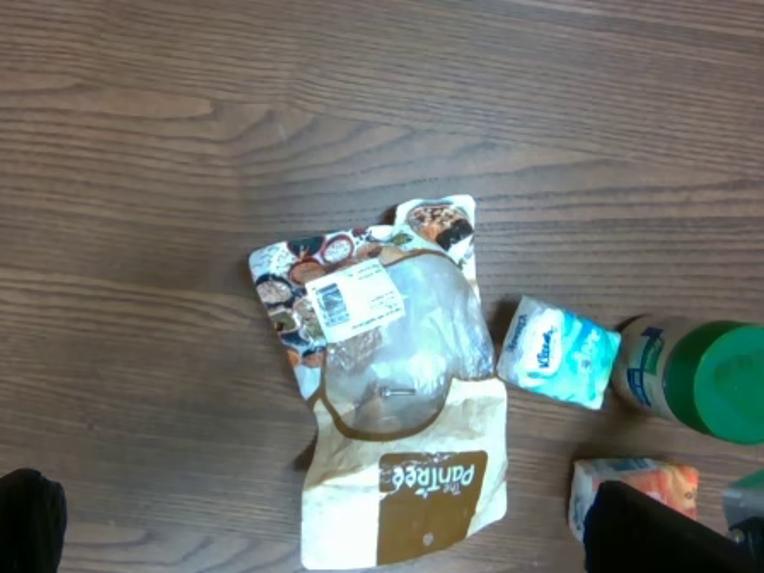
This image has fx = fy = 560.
**Question:** Pick whichever of the small barcode and the bottle is closer to the fingertips.
A: the bottle
B: the small barcode
**Answer:** B

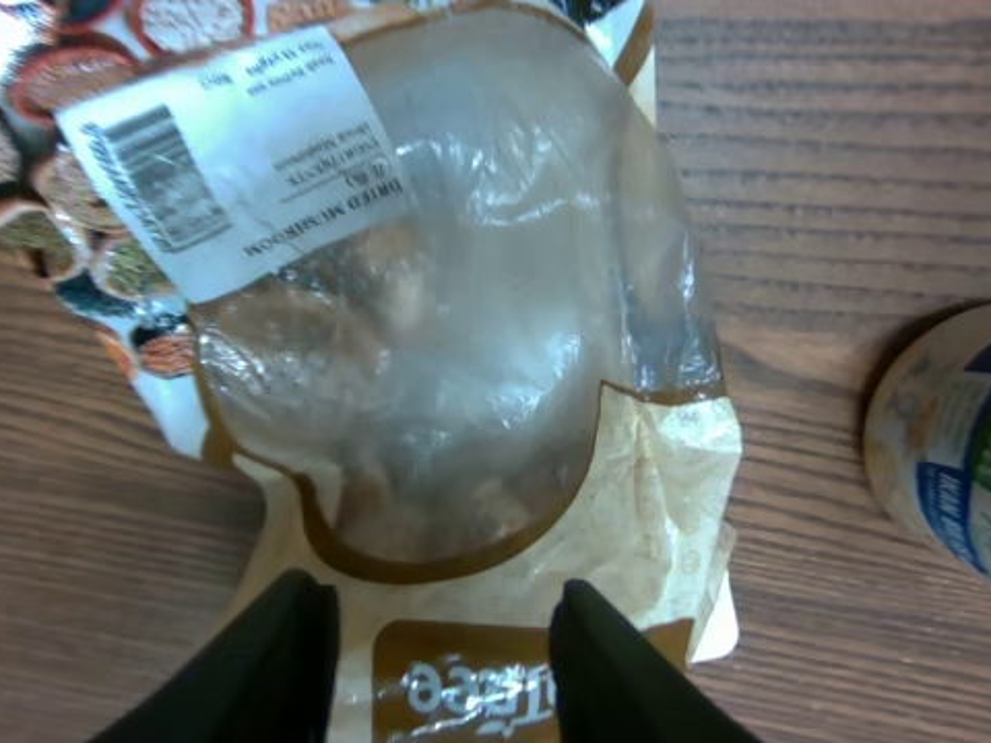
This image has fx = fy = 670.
**Question:** Pick whichever of the printed barcode and the green-lidded jar at column 979, row 446 is closer to the fingertips.
A: the green-lidded jar
B: the printed barcode
**Answer:** B

